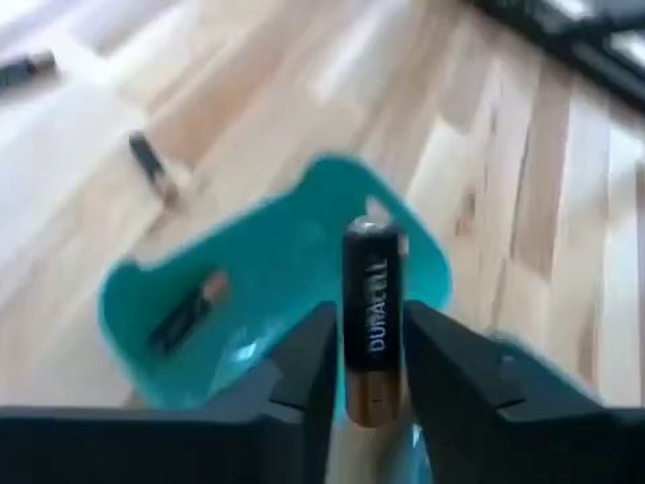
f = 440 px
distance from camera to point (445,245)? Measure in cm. 31.5 cm
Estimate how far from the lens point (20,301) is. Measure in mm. 213 mm
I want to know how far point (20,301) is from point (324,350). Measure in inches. 7.9 in
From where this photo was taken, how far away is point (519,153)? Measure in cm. 39.3 cm
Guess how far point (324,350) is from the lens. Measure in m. 0.077 m
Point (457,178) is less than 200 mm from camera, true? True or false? false
